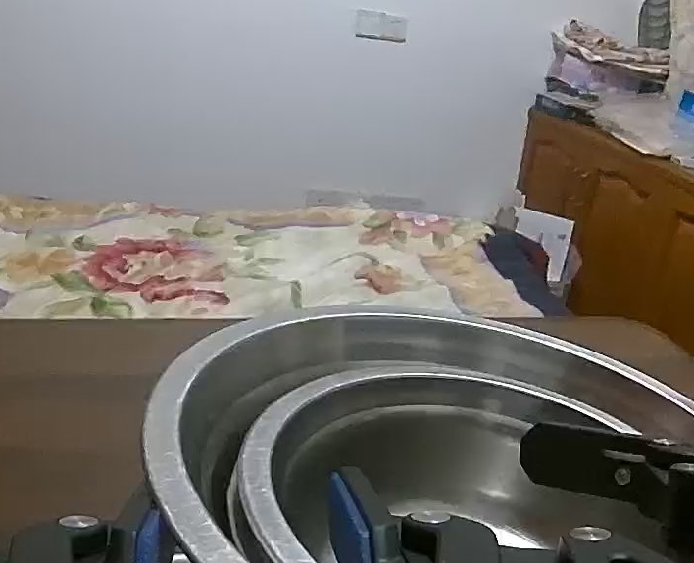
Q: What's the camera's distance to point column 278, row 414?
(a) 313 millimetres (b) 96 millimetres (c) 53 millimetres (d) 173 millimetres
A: d
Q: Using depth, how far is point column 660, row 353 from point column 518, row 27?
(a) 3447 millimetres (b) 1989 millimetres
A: b
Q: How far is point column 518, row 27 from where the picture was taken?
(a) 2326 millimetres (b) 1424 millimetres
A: a
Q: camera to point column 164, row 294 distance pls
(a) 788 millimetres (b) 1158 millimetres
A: b
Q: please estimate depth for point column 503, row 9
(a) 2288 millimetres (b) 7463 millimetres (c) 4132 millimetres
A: a
